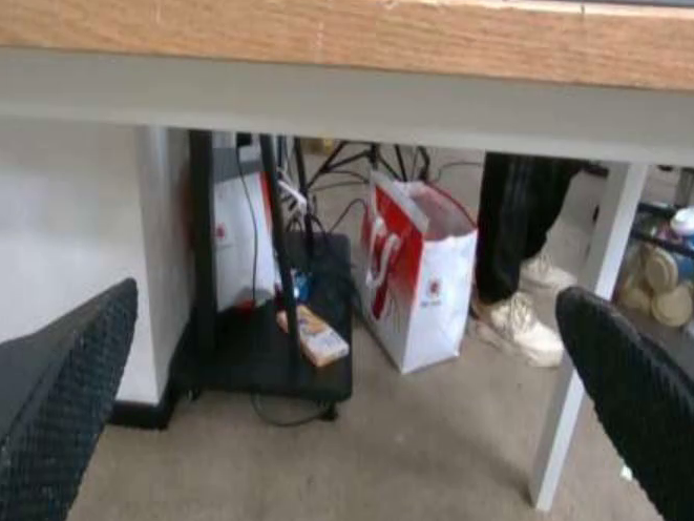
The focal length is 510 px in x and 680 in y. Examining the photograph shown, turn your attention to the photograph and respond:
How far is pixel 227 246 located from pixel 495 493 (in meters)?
0.729

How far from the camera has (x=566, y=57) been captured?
217 mm

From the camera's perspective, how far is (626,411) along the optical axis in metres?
0.110

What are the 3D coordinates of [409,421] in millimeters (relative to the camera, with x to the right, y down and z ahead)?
(148, 293, 1244)

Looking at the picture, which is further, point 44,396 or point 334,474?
point 334,474

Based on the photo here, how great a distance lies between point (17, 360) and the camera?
0.263 ft

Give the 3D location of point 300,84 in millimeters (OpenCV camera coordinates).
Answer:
(-25, -70, 274)

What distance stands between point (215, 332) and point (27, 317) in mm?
413

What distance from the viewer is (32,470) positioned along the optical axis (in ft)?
0.232

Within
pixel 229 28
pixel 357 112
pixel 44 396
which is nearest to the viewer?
pixel 44 396

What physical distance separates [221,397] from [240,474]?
0.206 metres

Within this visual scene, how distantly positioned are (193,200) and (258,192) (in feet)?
0.577

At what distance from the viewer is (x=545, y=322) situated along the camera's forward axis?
1583 millimetres

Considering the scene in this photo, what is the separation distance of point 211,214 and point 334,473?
0.503 metres

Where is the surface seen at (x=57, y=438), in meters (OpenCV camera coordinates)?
(-0.047, 0.022, 0.078)

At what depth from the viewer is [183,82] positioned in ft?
0.926

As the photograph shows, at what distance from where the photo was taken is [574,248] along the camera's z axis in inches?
79.01

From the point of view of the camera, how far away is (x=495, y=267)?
1.439 m

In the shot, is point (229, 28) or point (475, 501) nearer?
point (229, 28)

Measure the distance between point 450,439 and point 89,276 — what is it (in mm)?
845

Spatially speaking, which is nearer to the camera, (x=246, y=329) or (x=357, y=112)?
(x=357, y=112)

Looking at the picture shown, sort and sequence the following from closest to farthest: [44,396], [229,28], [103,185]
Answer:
[44,396] → [229,28] → [103,185]

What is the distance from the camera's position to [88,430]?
91mm
